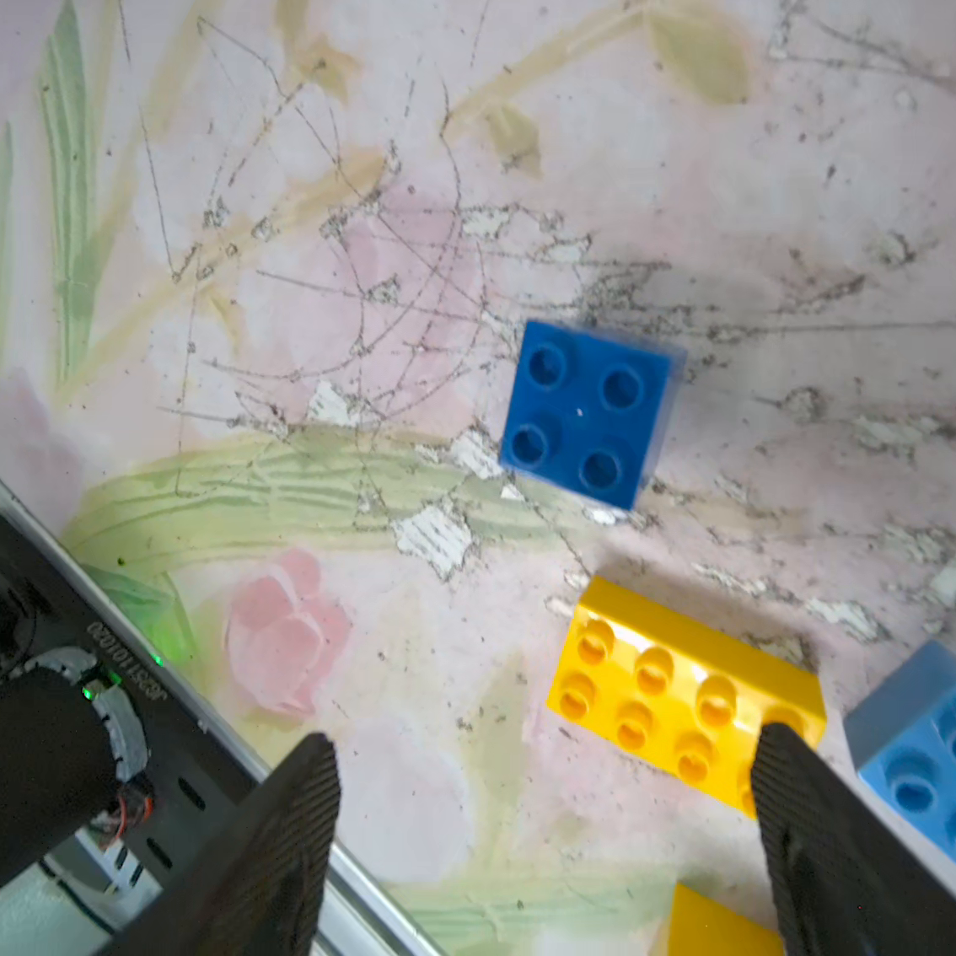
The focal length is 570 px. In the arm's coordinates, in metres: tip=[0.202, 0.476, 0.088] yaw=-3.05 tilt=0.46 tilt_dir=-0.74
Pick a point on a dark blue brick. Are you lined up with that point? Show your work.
Dark blue brick: pixel (594, 389)
Spot straight below the gripper: (609, 624)
Offset right in the image ≈ 0.001 m
Offset up in the image ≈ 0.057 m
Image right, in the arm's axes = (cos(yaw), sin(yaw)) = (cos(-3.05), sin(-3.05)) = (-0.996, -0.091)
Image up, in the arm's axes = (-sin(yaw), cos(yaw)) = (0.091, -0.996)
Move = offset right · image right + offset up · image up = 0.001 · (-0.996, -0.091) + 0.057 · (0.091, -0.996) = (0.004, -0.057) m
Target = tip + move = (0.202, 0.476) + (0.004, -0.057) = (0.206, 0.419) m
Length of the move = √(0.004² + (-0.057)²) = 0.057 m
Lined up (within 0.02 m)? 0.057 ≥ 0.02, so no
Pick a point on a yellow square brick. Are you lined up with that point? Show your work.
Yellow square brick: pixel (657, 679)
Spot straight below the gripper: (609, 624)
Offset right in the image ≈ 0.013 m
Offset up in the image ≈ -0.011 m
Image right, in the arm's axes = (cos(yaw), sin(yaw)) = (cos(-3.05), sin(-3.05)) = (-0.996, -0.091)
Image up, in the arm's axes = (-sin(yaw), cos(yaw)) = (0.091, -0.996)
Move = offset right · image right + offset up · image up = 0.013 · (-0.996, -0.091) + (-0.011) · (0.091, -0.996) = (-0.014, 0.010) m
Target = tip + move = (0.202, 0.476) + (-0.014, 0.010) = (0.188, 0.486) m
Length of the move = √((-0.014)² + 0.010²) = 0.017 m
Lined up (within 0.02 m)? 0.017 < 0.02, so yes
